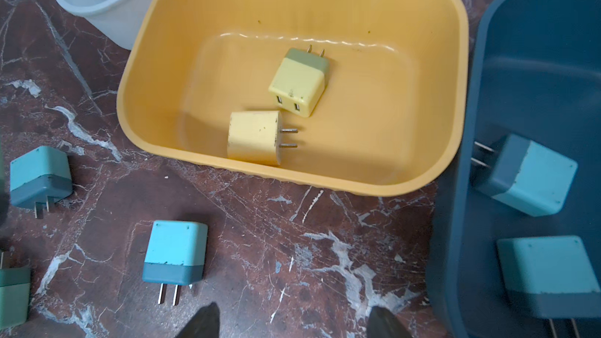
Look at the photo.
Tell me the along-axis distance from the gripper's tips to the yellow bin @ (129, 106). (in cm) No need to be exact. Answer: 13 centimeters
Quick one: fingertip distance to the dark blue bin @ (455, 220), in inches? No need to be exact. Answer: 4 inches
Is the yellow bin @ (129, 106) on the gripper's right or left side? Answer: left
